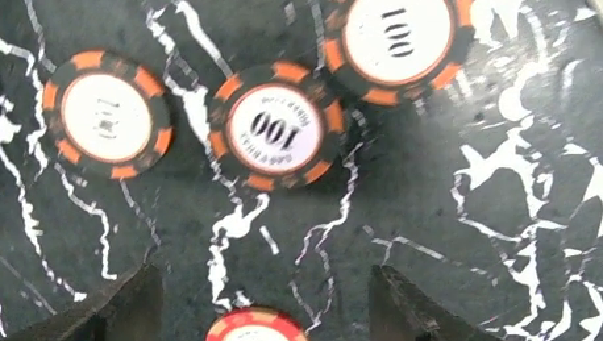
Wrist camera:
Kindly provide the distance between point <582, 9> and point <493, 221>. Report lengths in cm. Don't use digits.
seven centimetres
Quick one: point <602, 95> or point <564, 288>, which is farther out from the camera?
point <564, 288>
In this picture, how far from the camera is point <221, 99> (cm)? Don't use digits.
seventeen centimetres
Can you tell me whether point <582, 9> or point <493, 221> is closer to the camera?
point <582, 9>
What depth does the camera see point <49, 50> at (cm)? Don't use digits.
seventeen centimetres
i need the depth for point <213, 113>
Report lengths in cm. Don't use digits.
seventeen centimetres
